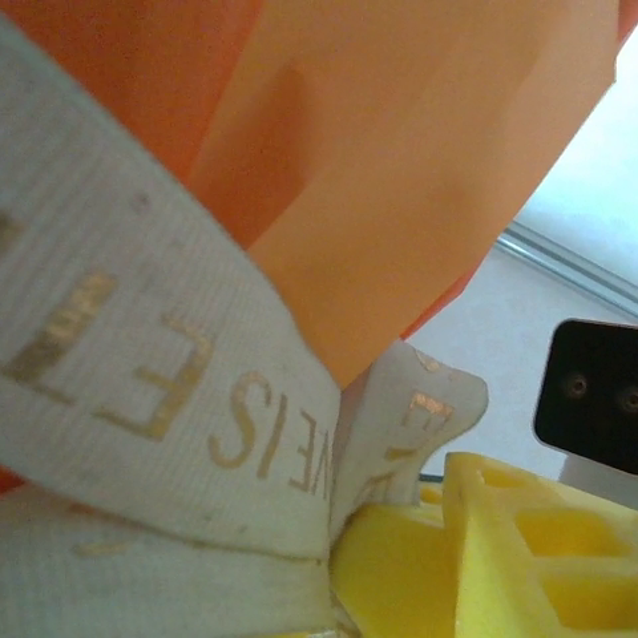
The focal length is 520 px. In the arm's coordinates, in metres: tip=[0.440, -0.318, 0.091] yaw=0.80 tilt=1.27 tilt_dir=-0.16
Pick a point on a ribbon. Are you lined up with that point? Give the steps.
Ribbon: at (152, 372)
Going straight down, the gripper lands at: (380, 478)
Gap right in the picture ≈ 0.004 m
Gap up in the picture ≈ 0.049 m
Picture right, in the arm's axes = (cos(yaw), sin(yaw)) = (cos(0.80), sin(0.80)) = (0.697, 0.717)
Picture up, in the arm's axes = (-sin(yaw), cos(yaw)) = (-0.717, 0.697)
Move = gap right * picture right + gap up * picture up = 0.004 * (0.697, 0.717) + 0.049 * (-0.717, 0.697) = (-0.032, 0.037) m
Target = tip + move = (0.440, -0.318) + (-0.032, 0.037) = (0.408, -0.281) m
Length of the move = sqrt((-0.032)^2 + 0.037^2) = 0.049 m
Lined up (within 0.02 m)? 0.049 >= 0.02, so no
